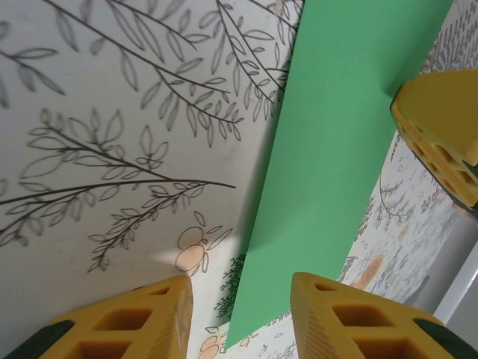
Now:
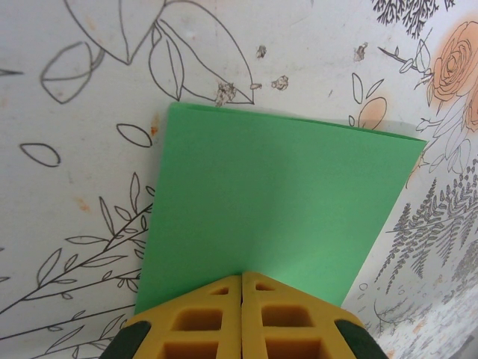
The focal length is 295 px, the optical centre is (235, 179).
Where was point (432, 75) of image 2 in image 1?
out of view
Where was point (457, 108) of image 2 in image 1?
out of view
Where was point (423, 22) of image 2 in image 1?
out of view
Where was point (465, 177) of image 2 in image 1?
[463, 25]
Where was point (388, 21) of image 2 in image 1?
out of view
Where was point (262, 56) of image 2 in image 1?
out of view
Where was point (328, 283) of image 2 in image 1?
[356, 93]
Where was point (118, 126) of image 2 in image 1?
out of view
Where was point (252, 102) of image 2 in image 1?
out of view
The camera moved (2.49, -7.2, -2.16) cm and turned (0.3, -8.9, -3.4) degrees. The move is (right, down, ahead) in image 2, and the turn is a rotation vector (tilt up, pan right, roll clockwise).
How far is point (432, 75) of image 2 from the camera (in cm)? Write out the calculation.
Match in image 1: out of view, so can't triangulate
Estimated depth ≈ 9.8 cm
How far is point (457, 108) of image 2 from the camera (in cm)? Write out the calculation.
Match in image 1: out of view, so can't triangulate
Estimated depth ≈ 11.7 cm
